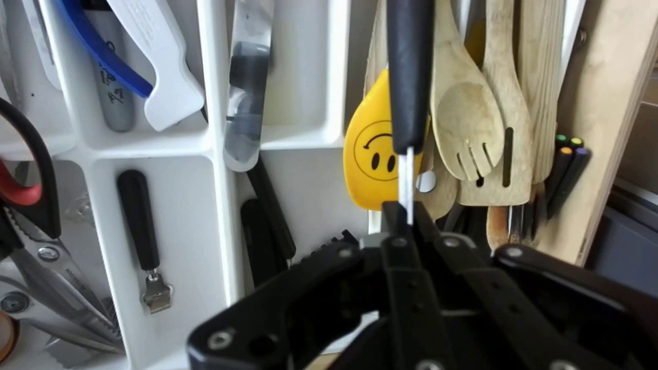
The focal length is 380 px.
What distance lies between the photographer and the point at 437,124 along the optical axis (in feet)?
0.896

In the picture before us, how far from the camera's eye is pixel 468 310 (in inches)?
3.94

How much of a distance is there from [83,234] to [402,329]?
32.6 centimetres

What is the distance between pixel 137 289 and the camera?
36.2cm

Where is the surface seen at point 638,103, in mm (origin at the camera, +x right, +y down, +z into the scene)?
(224, -60, 276)

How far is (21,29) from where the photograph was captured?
0.882ft

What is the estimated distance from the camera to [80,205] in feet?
0.989

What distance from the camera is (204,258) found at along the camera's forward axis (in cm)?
37.7

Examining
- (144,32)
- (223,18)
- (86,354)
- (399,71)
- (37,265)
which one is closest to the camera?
(399,71)

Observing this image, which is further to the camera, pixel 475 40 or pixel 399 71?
pixel 475 40

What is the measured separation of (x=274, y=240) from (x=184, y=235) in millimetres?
86

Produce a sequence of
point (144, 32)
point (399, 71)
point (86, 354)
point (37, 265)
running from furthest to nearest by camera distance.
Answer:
point (86, 354) > point (37, 265) > point (144, 32) > point (399, 71)

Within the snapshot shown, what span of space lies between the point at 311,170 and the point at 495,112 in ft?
0.538

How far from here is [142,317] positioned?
375 millimetres

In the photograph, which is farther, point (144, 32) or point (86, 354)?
point (86, 354)

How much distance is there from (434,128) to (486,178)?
60 millimetres

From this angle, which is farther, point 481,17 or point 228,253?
point 228,253

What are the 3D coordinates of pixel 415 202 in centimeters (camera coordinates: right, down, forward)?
(3.6, 0.7, 16.3)

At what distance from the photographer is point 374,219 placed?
0.996 ft

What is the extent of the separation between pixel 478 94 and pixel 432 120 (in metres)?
0.040

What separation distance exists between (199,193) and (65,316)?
0.518 ft

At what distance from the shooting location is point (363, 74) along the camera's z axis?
0.313m

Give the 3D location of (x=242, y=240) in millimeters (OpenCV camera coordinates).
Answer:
(-87, 54, 373)
